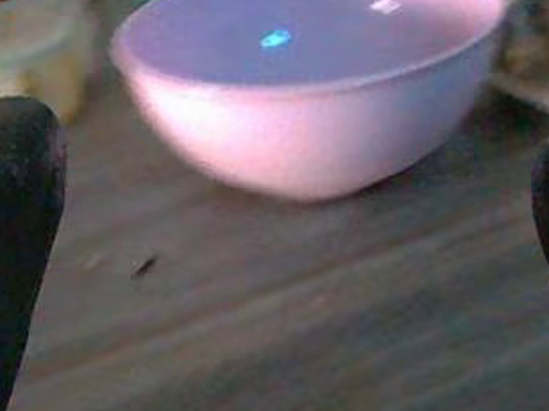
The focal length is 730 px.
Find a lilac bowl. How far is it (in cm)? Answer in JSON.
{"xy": [306, 65], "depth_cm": 31.9}
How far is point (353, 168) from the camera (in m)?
0.244
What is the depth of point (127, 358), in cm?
21.7
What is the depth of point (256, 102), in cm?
22.5
